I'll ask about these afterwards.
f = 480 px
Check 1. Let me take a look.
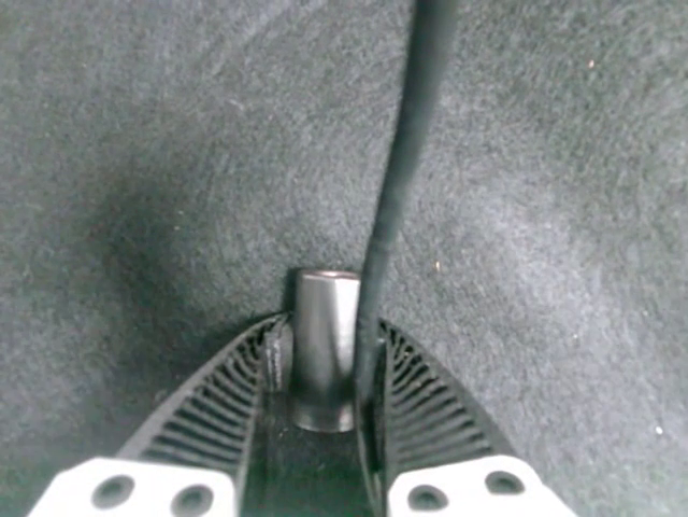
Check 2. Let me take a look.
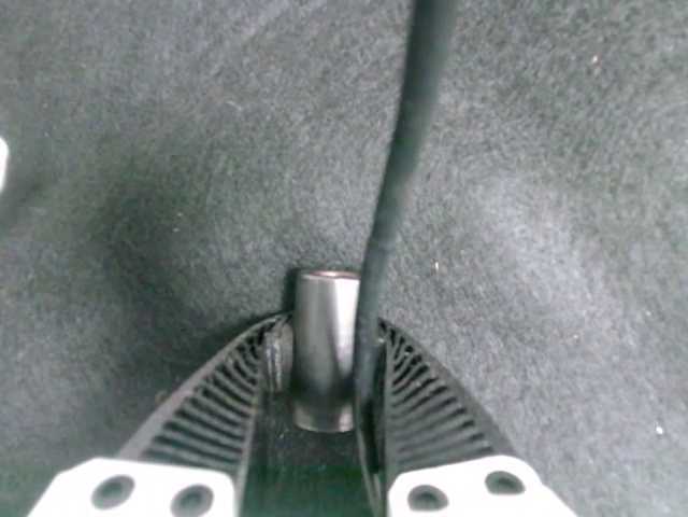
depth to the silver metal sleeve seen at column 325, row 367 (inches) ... 4.3
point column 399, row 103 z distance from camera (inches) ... 4.6
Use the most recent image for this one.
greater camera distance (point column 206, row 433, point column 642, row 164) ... point column 642, row 164
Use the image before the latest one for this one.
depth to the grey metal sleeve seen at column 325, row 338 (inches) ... 4.3
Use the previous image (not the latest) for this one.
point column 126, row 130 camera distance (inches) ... 5.2
